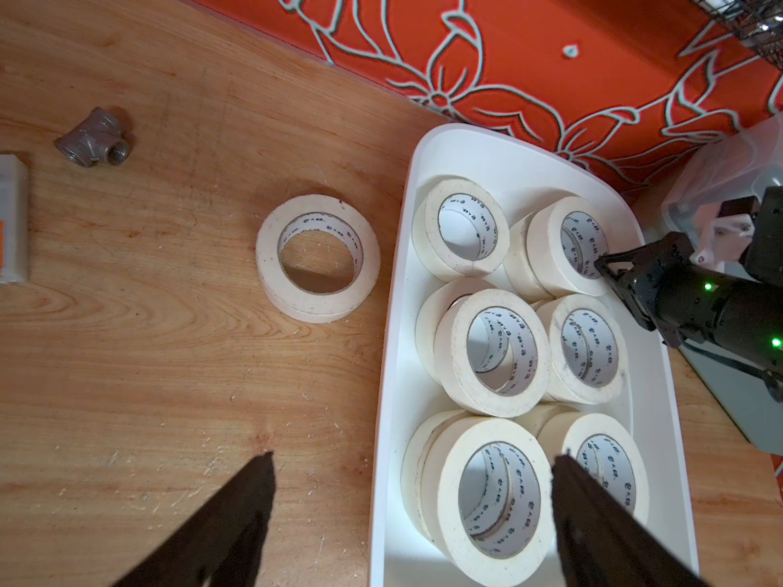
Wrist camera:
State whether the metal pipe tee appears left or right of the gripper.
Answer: left
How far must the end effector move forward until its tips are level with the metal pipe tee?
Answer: about 0.240 m
